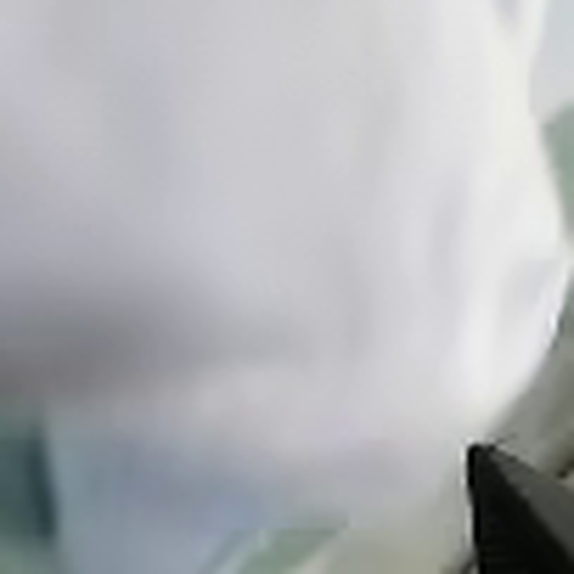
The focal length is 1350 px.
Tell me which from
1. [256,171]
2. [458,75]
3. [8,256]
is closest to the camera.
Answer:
[8,256]

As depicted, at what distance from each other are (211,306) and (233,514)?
2.28 inches

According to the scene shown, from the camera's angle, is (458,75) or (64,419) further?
(458,75)

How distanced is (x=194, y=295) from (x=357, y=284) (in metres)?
0.066

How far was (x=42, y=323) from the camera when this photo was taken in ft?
0.858

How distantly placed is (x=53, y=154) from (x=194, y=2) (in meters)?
0.048

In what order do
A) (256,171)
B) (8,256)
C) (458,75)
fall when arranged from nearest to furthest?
(8,256) < (256,171) < (458,75)

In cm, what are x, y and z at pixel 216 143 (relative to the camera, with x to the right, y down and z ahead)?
(-1.5, -3.1, 29.3)

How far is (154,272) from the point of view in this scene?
0.286 metres

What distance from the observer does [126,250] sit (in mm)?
277

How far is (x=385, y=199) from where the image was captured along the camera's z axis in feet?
1.163

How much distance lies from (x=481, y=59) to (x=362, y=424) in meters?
0.107

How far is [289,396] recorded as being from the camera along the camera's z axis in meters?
0.339

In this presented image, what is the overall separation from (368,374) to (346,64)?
8.8 centimetres

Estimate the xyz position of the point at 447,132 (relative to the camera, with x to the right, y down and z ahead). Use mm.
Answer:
(44, -42, 372)

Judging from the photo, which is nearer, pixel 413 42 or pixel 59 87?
pixel 59 87

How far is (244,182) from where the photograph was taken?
0.304 metres

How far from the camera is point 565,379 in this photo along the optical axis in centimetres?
47.7

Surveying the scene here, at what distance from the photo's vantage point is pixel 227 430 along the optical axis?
32.0 centimetres

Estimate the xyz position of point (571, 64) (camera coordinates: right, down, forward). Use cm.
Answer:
(8.8, -6.9, 42.5)

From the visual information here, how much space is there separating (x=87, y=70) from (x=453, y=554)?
0.239 meters

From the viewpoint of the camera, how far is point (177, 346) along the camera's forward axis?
297mm

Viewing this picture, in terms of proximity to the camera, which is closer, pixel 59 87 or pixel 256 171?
pixel 59 87
